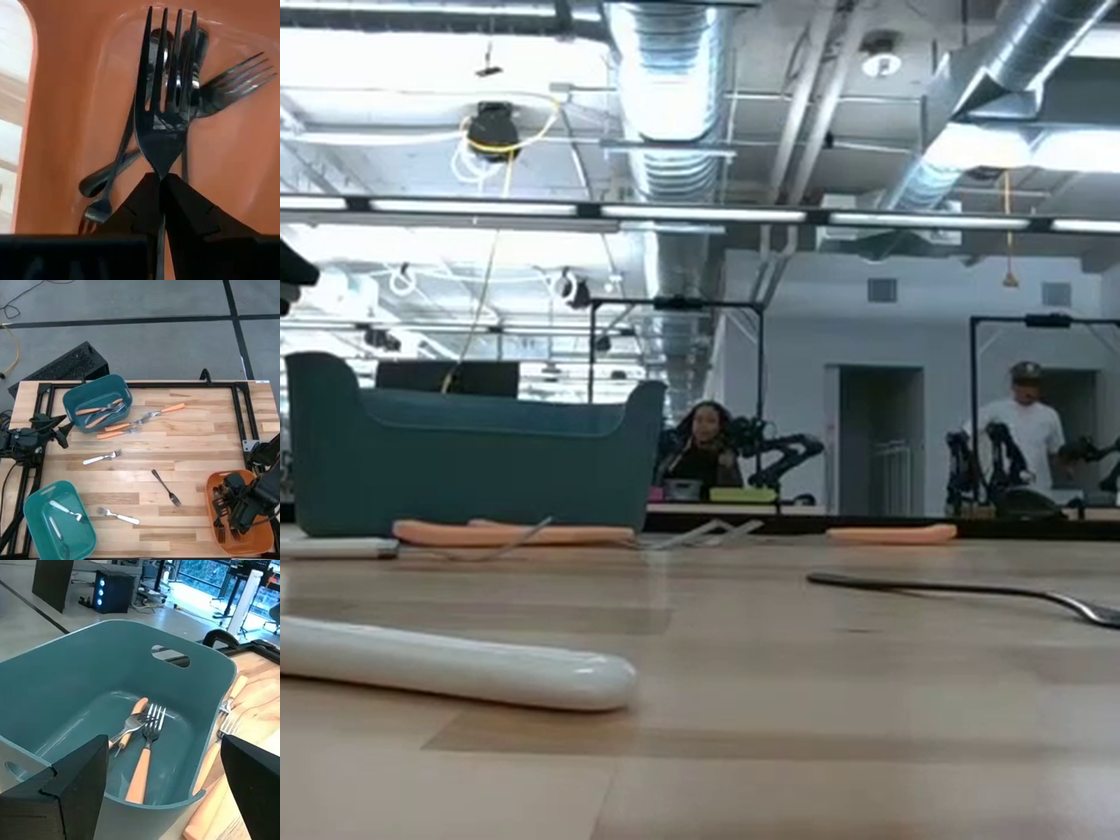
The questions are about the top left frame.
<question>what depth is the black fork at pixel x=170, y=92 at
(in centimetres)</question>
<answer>Roughly 10.6 cm.</answer>
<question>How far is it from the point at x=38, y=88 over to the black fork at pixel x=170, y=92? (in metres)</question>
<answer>Roughly 0.067 m.</answer>
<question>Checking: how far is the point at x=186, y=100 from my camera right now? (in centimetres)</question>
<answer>Roughly 10.7 cm.</answer>
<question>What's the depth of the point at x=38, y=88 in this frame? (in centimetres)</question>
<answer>Roughly 12.6 cm.</answer>
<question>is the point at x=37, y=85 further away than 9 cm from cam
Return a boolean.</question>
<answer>True</answer>
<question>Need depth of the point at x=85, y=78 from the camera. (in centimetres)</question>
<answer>Roughly 18.3 cm.</answer>
